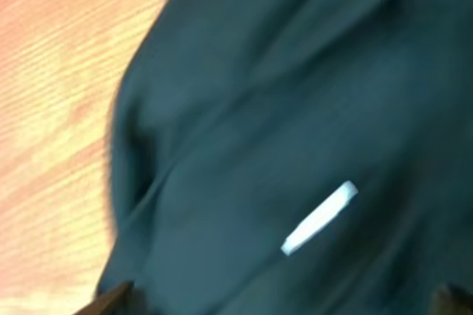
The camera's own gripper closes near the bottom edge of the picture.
<question>From the wrist camera view, is the dark garment at (x=456, y=49) on the gripper's left side?</question>
<answer>nope</answer>
<question>Give the along-axis distance from the fingertip plane to the dark garment at (x=456, y=49). Report lengths in inches. Number only.</question>
<answer>5.0</answer>
<question>Up or down from the gripper's aim in the wrist cam: how far to the dark garment at (x=456, y=49) (inches)? Number only. Positive means down.</question>
<answer>-1.0</answer>
